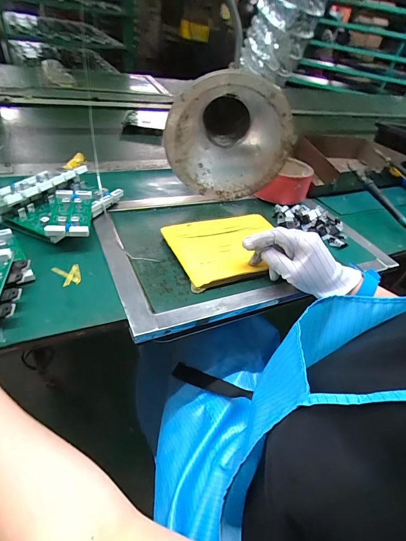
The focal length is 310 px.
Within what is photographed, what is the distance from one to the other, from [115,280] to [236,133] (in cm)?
44.2

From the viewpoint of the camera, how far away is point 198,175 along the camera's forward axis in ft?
1.945

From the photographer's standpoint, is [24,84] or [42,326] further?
[24,84]

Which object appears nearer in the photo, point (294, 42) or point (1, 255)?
point (1, 255)

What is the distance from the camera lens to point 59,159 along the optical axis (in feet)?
2.371

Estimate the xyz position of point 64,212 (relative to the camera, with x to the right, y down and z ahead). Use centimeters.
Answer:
(-20.2, -8.5, 44.8)

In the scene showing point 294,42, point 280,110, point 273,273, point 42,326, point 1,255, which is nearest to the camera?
point 42,326

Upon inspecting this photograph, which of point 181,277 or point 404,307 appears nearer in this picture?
point 404,307

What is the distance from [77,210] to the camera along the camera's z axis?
461 mm

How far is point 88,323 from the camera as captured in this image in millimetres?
340

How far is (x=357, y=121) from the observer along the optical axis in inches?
55.73

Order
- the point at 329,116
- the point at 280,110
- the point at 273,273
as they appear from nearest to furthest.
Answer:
the point at 273,273, the point at 280,110, the point at 329,116

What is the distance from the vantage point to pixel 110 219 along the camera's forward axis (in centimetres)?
50.1

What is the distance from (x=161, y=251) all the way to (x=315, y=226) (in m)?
0.296

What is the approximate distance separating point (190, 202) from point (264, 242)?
0.234 meters

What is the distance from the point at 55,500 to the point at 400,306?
0.295 m

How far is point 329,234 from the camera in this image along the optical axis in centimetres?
56.9

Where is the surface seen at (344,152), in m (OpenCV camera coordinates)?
(0.399, -0.332, 0.866)

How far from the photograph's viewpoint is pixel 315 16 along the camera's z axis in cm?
54.0

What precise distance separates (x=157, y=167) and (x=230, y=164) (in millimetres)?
166

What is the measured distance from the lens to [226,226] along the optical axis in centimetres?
52.5

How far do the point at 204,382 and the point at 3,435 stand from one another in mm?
280

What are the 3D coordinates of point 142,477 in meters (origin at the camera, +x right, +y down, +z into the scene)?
(-0.189, 0.646, 0.958)
